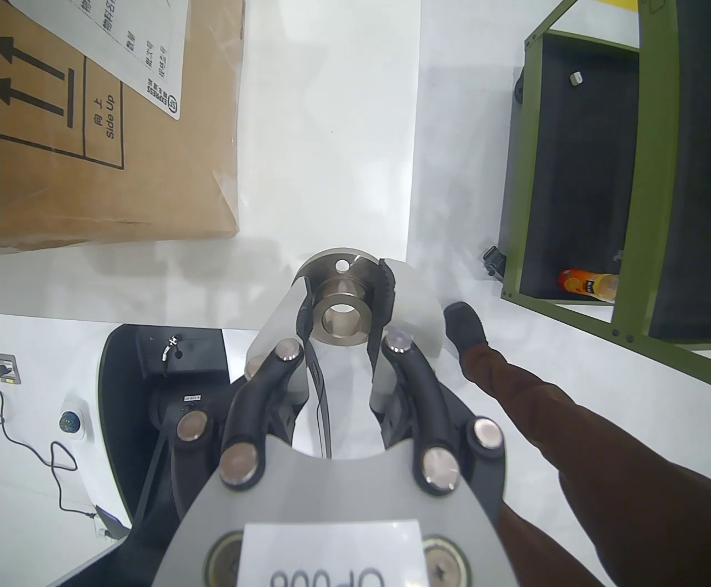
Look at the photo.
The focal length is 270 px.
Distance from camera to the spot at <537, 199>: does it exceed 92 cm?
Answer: No
